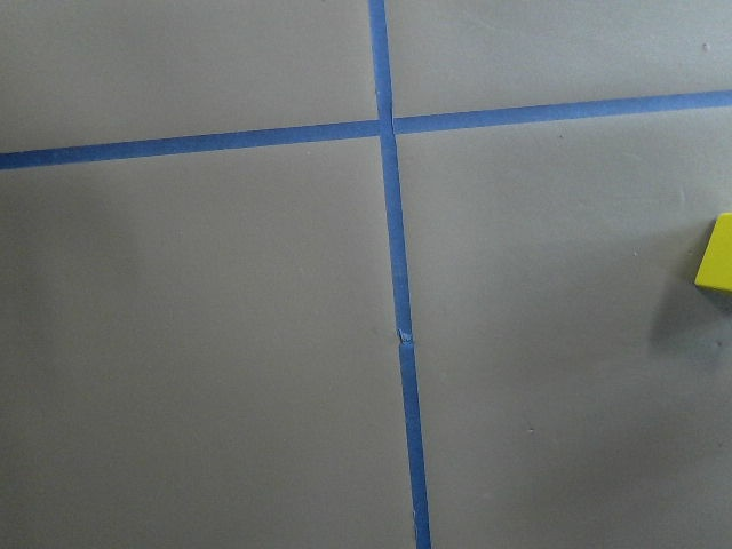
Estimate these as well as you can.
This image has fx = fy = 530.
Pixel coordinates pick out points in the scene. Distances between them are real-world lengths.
The distance of the point at 286,262 from the point at 342,302 is about 4.4 centimeters.
The distance from the camera to the point at 383,150 is 33.3 centimeters.
The depth of the point at 203,251 is 33.4 centimeters.
Measured from the camera, the point at 446,245 is 34.0 centimeters away.
The camera depth at the point at 157,270 is 33.4 centimeters.
The point at 716,494 and the point at 383,150 sit about 32.4 centimeters from each other.
A straight line from the point at 203,251 to the point at 446,245 would be 15.4 centimeters long.
Seen from the camera, the point at 716,494 lies at a depth of 36.1 centimeters.
